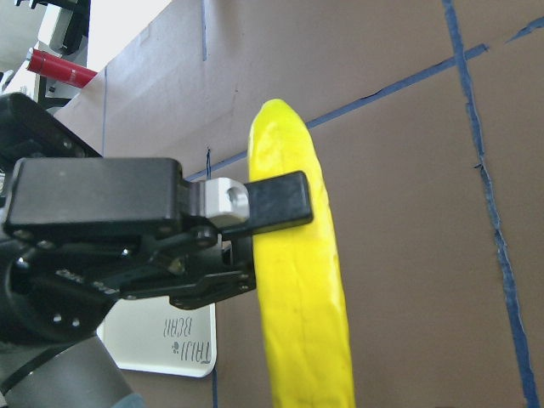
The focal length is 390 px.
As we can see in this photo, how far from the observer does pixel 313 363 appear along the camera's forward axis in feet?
0.482

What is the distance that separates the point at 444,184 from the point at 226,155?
1.121ft

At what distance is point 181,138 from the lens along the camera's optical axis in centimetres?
71.6

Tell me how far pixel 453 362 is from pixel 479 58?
0.285m

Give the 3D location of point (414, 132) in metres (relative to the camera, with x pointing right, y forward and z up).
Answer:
(0.147, 0.410, 0.074)

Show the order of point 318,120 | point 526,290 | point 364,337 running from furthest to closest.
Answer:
1. point 318,120
2. point 364,337
3. point 526,290

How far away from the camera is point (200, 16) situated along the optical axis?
729 millimetres

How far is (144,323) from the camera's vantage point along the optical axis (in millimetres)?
708

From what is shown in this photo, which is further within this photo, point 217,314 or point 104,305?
point 217,314

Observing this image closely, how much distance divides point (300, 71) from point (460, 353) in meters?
0.385

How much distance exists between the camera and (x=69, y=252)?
0.529 ft

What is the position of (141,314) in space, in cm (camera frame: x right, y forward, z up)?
(-24.1, 71.9, -20.5)

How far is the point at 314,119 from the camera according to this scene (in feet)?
1.659

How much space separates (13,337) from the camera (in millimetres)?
174

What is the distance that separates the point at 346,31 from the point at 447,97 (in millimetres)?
167

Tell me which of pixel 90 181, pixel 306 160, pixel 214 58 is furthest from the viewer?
pixel 214 58

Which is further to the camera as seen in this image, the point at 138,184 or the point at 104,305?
the point at 104,305

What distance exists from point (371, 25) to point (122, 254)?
419 mm

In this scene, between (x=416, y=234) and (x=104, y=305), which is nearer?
(x=104, y=305)

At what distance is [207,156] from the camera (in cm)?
65.2

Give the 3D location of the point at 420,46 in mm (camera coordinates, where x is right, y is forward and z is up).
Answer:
(157, 419, 167)

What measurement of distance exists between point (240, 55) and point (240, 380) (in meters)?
0.485

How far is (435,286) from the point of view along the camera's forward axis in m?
0.373
